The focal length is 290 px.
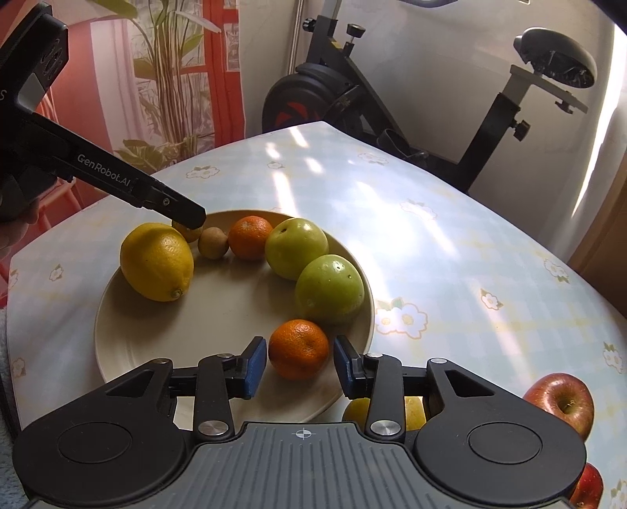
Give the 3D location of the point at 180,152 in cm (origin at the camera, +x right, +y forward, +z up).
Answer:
(-31.6, 66.7, 31.6)

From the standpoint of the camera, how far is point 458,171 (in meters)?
0.63

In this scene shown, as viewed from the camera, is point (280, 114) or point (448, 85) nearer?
point (448, 85)

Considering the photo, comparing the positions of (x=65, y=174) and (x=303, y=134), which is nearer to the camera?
(x=65, y=174)

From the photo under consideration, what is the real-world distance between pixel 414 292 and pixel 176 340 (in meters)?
0.19

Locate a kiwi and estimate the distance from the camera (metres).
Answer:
(212, 243), 0.229 metres

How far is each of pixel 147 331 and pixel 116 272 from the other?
54 millimetres

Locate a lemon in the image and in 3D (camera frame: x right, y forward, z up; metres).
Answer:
(156, 261), at (-0.097, 0.178, 0.008)

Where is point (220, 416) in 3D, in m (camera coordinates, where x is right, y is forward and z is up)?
(-0.019, 0.063, -0.034)

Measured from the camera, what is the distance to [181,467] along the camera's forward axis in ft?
0.14

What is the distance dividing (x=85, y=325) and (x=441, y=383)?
25.0 centimetres

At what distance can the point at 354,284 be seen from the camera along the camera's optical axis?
0.18m

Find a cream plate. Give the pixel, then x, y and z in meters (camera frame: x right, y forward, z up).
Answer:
(220, 325), at (-0.057, 0.198, -0.036)

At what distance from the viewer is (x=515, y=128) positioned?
47.6 centimetres

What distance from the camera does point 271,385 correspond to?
0.554 feet

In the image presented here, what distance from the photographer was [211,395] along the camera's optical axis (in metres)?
0.07

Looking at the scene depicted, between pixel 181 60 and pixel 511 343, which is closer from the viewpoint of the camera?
pixel 511 343

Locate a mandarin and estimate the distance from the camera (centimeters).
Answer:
(298, 349), 15.5 centimeters

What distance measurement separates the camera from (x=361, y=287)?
0.18 meters

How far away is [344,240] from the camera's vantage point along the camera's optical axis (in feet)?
0.89

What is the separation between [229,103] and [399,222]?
0.64 m
